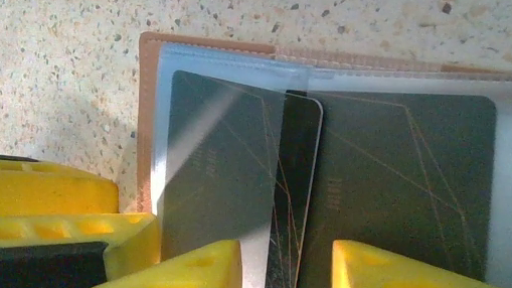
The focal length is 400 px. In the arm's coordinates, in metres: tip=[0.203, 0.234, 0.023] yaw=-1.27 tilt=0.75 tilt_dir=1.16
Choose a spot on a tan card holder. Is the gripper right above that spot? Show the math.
Tan card holder: pixel (145, 110)
Spot straight below the gripper: (309, 248)
Error right in the image ≈ -0.075 m
Error up in the image ≈ 0.037 m
Image right, in the arm's axes = (cos(yaw), sin(yaw)) = (cos(-1.27), sin(-1.27)) = (0.296, -0.955)
Image up, in the arm's axes = (-sin(yaw), cos(yaw)) = (0.955, 0.296)
Move = error right × image right + error up × image up = -0.075 × (0.296, -0.955) + 0.037 × (0.955, 0.296) = (0.013, 0.083) m
New position = tip + move = (0.203, 0.234) + (0.013, 0.083) = (0.216, 0.317) m
Distance to move = √(0.013² + 0.083²) = 0.084 m
Lined up (within 0.02 m)? 0.084 ≥ 0.02, so no
